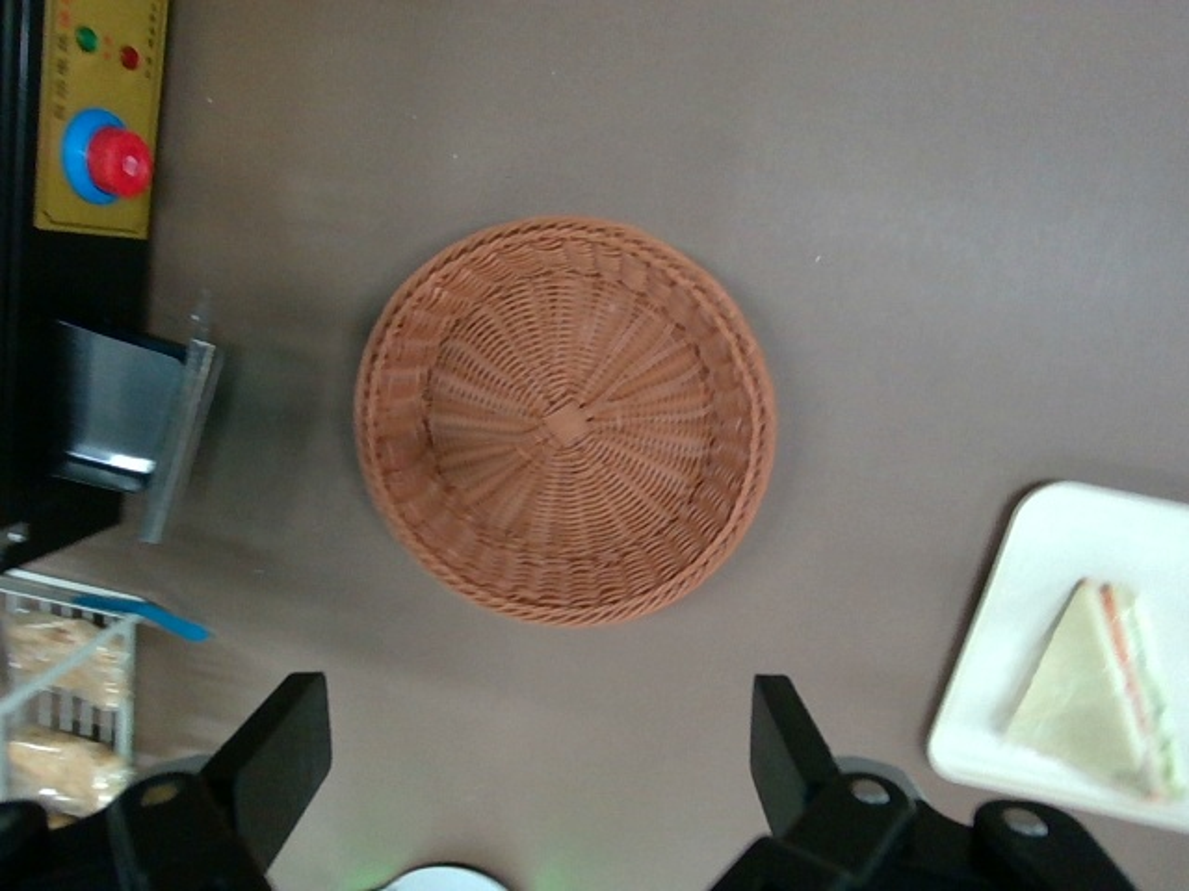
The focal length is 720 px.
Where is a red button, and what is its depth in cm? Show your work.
Location: (104, 160)
Opposite edges: (112, 194), (128, 131)
Apparent size = √((128 − 112)² + (194 − 131)²) = 65 px
Real size ≈ 4.1 cm
Distance from the camera = focal length × real size ÷ apparent size = 720 × 4.1 ÷ 65 = 45.4 cm
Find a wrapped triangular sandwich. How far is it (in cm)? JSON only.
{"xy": [1095, 678], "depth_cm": 57.0}
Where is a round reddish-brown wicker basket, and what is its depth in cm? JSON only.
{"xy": [563, 418], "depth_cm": 53.8}
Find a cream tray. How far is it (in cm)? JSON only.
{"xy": [1039, 557], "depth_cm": 54.9}
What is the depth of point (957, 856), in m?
0.097
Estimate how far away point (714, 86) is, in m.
0.486
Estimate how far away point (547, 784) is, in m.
0.647
